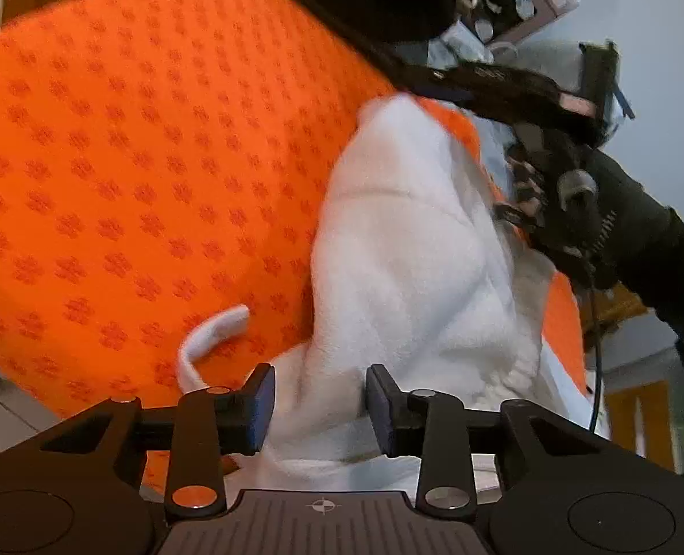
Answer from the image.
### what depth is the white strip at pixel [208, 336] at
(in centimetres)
approx. 17.8 cm

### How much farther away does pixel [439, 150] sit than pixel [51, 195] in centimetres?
approx. 14.8 cm

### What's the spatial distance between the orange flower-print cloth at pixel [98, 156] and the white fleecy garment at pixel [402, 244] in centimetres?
approx. 15.3 cm

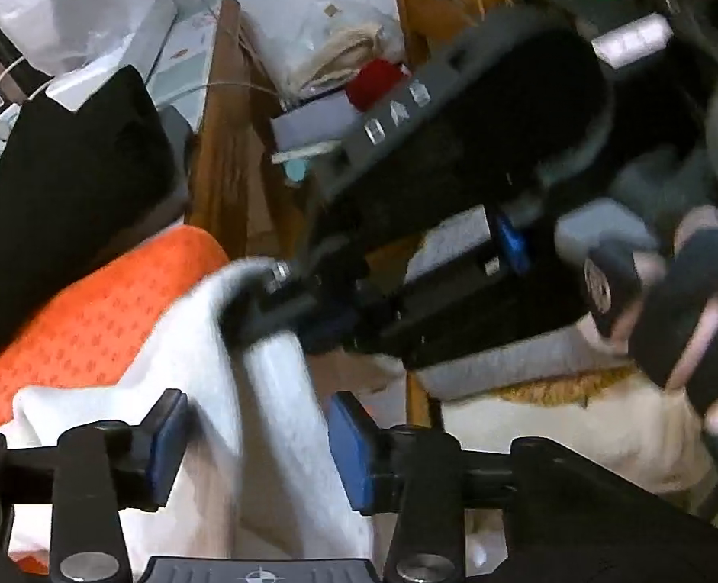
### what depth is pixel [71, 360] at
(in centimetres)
approx. 49.3 cm

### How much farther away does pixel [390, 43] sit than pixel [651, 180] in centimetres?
approx. 89.0 cm

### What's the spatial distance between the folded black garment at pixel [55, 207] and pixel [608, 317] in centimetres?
approx. 51.7 cm

